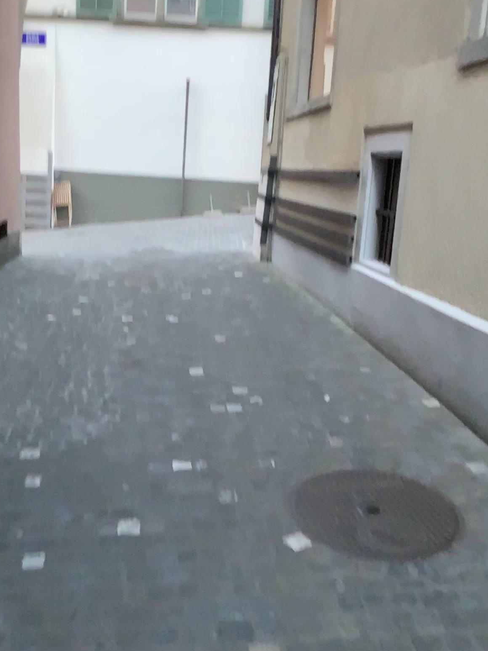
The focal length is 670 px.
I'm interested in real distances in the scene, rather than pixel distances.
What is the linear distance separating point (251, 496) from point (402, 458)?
0.87 meters

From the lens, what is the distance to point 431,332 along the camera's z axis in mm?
4230

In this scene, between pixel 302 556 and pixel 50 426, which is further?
pixel 50 426

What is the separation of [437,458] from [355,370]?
4.71 ft

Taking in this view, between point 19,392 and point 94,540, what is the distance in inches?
70.9

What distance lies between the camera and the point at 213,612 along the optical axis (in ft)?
7.27

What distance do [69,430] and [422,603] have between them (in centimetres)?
209

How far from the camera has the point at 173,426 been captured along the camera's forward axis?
3737 mm

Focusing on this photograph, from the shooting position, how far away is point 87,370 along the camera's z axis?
462 cm

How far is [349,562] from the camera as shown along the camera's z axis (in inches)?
99.0

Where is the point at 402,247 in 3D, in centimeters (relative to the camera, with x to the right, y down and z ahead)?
(113, -56, 475)

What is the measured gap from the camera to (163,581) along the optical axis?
93.4 inches

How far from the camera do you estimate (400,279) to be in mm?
4799

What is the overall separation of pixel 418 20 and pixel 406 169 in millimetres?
966

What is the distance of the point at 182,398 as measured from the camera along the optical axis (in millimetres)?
4168

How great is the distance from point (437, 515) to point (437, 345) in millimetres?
1494

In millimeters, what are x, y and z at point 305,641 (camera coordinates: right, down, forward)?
(189, 967, 2098)

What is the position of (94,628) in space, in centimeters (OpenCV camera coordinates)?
(-47, 95, 213)

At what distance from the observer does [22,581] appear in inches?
92.8
